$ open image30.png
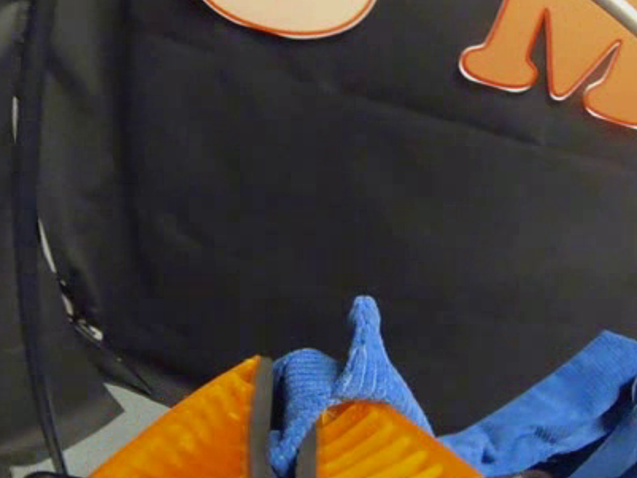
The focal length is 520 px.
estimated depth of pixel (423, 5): 22.7 inches
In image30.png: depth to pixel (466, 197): 29.0 inches
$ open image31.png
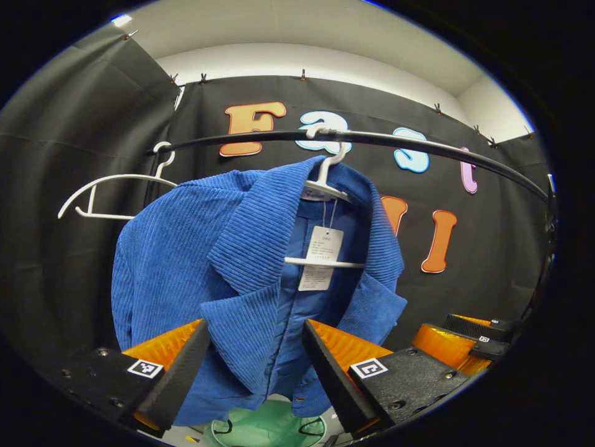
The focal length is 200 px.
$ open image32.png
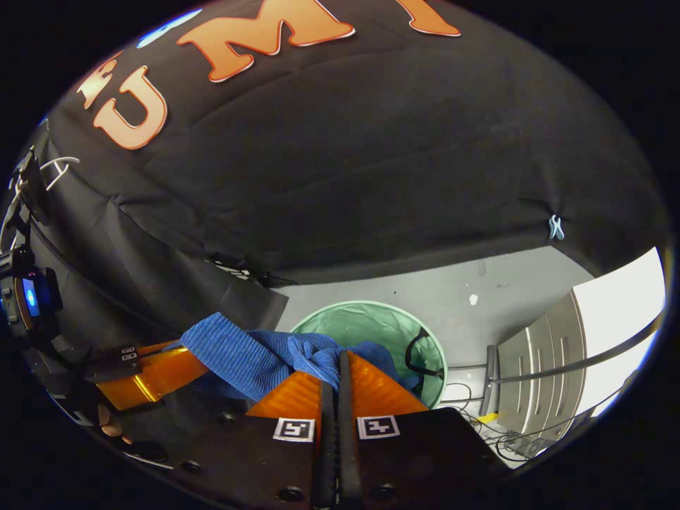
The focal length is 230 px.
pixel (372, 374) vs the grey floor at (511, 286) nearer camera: pixel (372, 374)
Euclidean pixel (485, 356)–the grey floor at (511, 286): 15.1 inches
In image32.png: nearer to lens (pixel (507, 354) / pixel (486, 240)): pixel (507, 354)
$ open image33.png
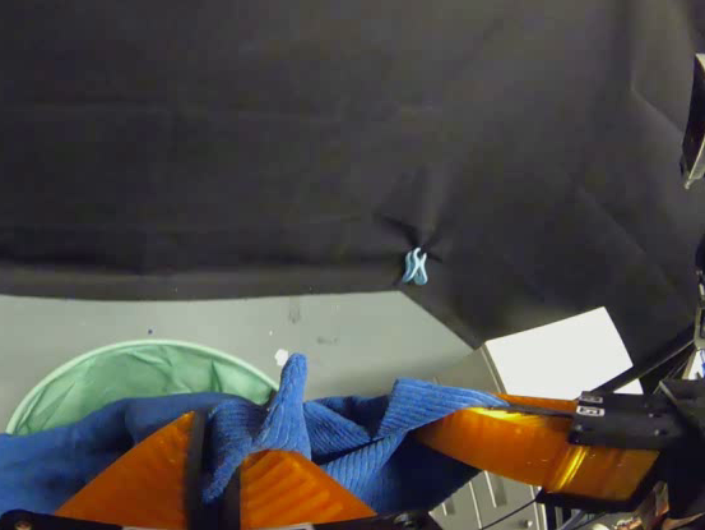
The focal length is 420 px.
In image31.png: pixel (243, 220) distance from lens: 6.8 inches
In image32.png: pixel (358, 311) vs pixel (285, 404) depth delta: 18.9 inches
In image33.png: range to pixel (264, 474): 4.1 inches
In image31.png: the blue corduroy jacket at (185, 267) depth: 6.2 inches
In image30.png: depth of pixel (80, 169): 33.3 inches
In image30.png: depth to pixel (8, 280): 33.0 inches
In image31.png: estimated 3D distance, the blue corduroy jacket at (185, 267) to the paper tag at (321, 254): 6.4 inches
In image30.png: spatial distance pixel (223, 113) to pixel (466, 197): 15.3 inches
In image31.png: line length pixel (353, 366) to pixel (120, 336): 8.6 inches
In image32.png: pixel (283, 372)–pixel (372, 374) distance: 2.7 inches
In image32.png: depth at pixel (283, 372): 5.4 inches
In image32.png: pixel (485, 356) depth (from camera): 29.5 inches
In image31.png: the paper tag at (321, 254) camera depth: 9.9 inches
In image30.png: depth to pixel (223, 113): 28.0 inches
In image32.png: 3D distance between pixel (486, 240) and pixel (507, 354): 23.3 inches
